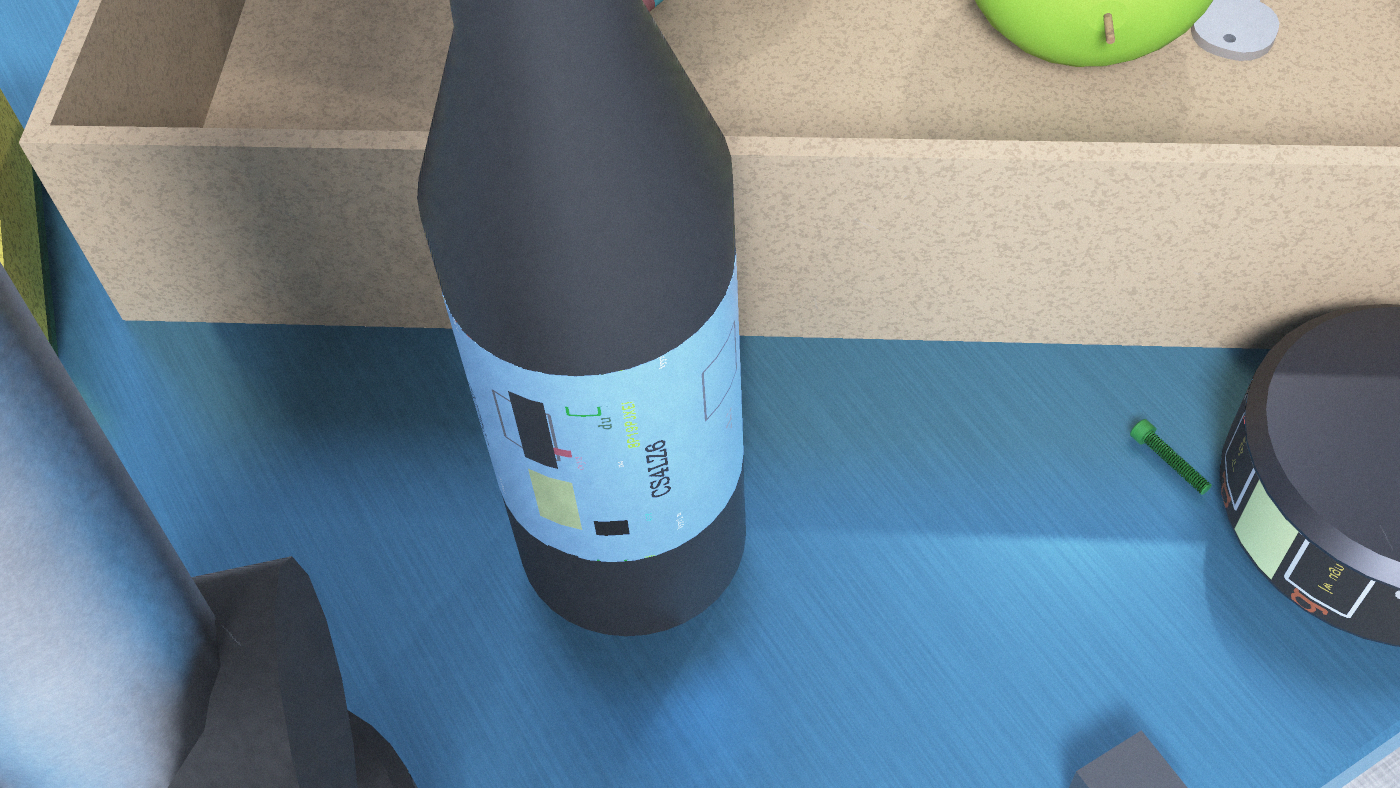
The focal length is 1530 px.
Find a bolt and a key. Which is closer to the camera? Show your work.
Bolt: pixel (1168, 455), depth ~ 40.5 cm
Key: pixel (1236, 29), depth ~ 49.1 cm
Compare the depths: 40.5 < 49.1
Answer: bolt
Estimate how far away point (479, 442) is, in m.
0.42
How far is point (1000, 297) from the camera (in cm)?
41.7
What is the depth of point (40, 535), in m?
0.20
